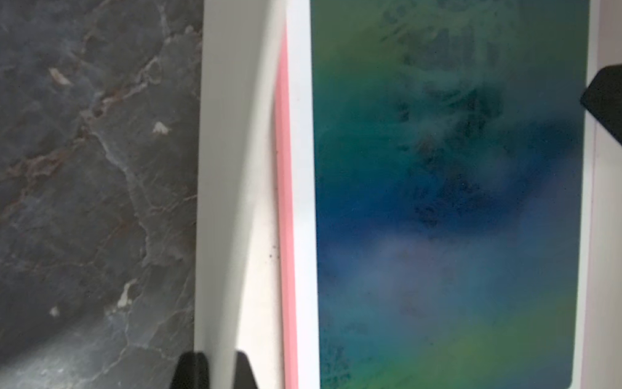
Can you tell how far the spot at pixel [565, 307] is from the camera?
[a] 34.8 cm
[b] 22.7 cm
b
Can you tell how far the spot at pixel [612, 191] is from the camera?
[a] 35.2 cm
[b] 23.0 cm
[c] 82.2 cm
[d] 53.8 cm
b
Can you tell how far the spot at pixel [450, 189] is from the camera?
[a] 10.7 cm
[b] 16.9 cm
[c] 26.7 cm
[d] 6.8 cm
b
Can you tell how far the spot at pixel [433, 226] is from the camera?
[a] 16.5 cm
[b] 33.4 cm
a
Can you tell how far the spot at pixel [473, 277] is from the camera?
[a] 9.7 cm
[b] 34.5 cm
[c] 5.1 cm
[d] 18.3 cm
d
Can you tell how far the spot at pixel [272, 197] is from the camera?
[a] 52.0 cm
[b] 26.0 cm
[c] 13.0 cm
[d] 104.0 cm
c
